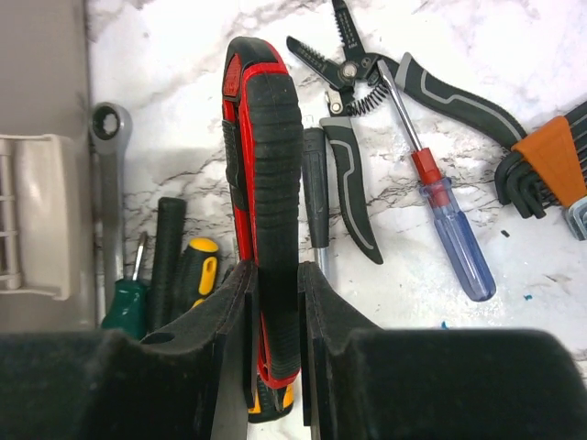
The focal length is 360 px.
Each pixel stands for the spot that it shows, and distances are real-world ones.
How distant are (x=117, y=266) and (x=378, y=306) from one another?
0.682ft

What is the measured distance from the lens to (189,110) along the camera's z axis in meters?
0.270

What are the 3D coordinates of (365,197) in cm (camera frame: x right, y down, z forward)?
(4.7, -1.6, 24.2)

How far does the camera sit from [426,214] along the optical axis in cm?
24.1

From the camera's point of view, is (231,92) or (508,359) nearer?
(508,359)

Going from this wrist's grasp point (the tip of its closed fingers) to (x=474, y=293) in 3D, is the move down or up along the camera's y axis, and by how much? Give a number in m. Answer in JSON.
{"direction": "down", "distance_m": 0.026}

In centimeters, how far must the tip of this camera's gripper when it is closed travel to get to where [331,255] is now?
11.3

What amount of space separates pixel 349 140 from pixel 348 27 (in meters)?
0.073

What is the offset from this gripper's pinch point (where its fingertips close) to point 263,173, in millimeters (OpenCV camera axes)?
(-4, -35, -36)

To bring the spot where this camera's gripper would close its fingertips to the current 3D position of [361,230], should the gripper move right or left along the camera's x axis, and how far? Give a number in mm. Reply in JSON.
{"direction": "right", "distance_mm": 50}

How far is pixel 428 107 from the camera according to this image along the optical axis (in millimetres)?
230

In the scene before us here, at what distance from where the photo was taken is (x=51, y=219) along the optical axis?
0.186 m

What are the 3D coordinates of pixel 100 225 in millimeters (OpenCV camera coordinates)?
(-158, 3, 289)

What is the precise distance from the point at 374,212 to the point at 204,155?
13.2 cm

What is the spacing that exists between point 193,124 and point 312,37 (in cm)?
10.6

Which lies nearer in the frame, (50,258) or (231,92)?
(231,92)

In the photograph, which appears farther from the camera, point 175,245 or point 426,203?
point 175,245

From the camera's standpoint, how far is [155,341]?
0.070 meters

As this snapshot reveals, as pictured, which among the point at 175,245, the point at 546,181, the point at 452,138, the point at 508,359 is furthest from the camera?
the point at 175,245

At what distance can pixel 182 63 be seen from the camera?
267 millimetres

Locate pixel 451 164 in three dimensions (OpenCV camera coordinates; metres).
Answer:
(0.102, -0.038, 0.234)

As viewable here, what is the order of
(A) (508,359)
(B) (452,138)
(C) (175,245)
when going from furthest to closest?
(C) (175,245) → (B) (452,138) → (A) (508,359)

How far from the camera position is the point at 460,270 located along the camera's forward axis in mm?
229

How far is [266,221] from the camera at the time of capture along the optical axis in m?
0.122

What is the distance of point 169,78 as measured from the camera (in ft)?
0.887

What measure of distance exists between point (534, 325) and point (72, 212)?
0.957ft

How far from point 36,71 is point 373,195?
0.777 feet
